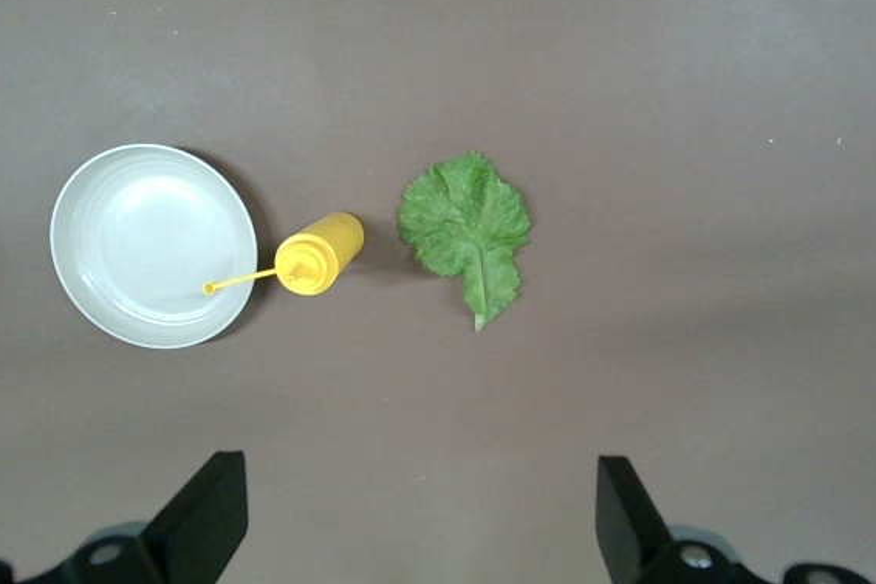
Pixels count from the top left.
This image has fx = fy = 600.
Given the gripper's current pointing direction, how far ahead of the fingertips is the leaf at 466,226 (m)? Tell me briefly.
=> 0.411 m.
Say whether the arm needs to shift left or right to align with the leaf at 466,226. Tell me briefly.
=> My answer: right.
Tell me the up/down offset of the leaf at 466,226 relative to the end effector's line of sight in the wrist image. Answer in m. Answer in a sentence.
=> Moving 0.036 m up aligns it.
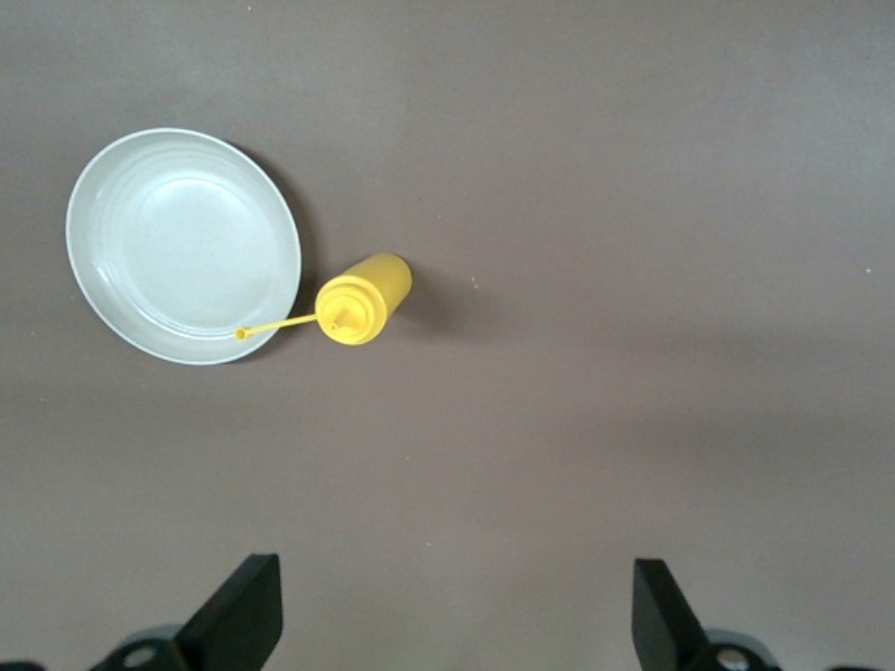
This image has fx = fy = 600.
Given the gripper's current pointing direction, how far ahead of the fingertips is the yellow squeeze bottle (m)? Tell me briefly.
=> 0.237 m.
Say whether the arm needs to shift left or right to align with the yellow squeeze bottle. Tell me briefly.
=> My answer: left.
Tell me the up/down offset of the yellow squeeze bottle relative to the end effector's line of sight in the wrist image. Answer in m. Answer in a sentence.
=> Moving 0.066 m up aligns it.
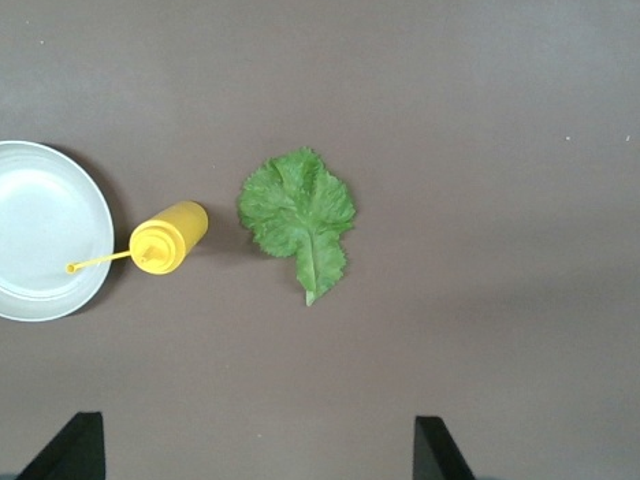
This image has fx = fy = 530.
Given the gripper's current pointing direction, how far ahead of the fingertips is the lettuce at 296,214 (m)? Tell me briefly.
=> 0.411 m.
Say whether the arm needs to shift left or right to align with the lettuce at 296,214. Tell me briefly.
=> My answer: right.
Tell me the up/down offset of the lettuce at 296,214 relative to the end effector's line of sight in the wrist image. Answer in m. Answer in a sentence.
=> Moving 0.036 m up aligns it.
